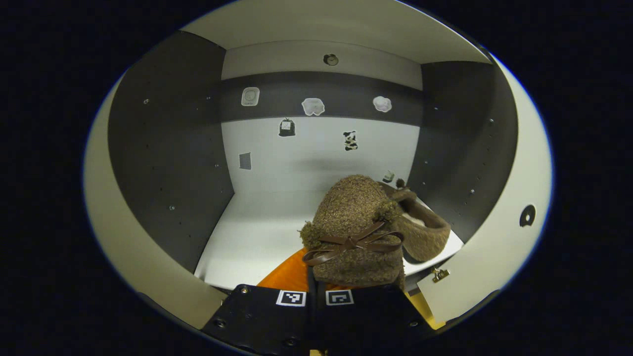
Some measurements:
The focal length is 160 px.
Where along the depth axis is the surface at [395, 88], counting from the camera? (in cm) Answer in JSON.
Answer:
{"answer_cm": 27.3}
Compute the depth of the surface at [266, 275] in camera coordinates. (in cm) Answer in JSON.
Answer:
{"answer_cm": 18.3}
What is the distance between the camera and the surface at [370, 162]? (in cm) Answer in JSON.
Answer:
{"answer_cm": 37.2}
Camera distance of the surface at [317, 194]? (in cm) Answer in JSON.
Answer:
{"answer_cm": 38.1}
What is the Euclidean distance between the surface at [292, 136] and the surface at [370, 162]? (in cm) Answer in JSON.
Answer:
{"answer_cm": 20.0}
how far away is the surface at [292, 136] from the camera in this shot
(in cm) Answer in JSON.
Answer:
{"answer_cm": 31.5}
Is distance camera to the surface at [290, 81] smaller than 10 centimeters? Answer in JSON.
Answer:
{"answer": false}
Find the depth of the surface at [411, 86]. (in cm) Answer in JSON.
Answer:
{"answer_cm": 26.9}
